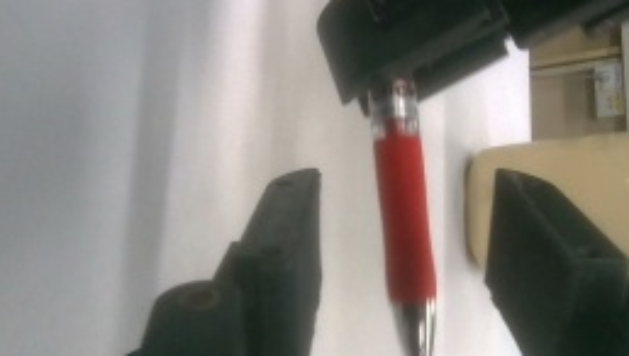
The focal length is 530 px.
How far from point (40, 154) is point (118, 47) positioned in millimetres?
34

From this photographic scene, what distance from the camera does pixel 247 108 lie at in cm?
17.5

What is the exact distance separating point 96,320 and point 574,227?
0.11 m

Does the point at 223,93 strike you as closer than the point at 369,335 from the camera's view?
Yes

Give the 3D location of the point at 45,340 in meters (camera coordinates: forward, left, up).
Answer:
(0.118, 0.057, -0.035)

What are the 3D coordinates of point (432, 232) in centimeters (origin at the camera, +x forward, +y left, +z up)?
(29.8, -6.8, -3.1)

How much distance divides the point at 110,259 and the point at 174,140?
1.44 inches

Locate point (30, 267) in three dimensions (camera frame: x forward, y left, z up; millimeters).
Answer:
(116, 59, -19)

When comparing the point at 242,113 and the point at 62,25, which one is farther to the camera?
the point at 242,113

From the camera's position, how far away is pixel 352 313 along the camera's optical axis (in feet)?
0.73

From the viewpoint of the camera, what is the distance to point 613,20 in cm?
12.7

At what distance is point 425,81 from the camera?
130mm

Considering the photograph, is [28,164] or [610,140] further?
[610,140]

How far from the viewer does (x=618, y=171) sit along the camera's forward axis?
0.29 m

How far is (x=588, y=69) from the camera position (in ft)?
5.41

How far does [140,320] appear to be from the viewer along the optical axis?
0.14 meters

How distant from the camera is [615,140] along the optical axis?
0.29 meters

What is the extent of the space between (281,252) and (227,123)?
11.0 centimetres

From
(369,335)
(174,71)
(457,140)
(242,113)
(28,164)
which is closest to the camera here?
(28,164)

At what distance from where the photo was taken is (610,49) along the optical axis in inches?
63.46

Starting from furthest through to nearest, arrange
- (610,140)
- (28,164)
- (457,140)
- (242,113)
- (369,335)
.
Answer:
1. (457,140)
2. (610,140)
3. (369,335)
4. (242,113)
5. (28,164)

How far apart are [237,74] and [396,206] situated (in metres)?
0.08

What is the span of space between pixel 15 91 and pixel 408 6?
8.5 cm
